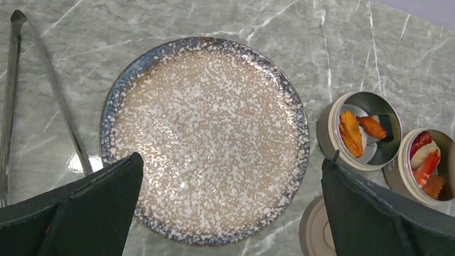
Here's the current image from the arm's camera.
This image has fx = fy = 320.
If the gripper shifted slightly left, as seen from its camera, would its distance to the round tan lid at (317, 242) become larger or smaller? larger
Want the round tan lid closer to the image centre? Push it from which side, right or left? right
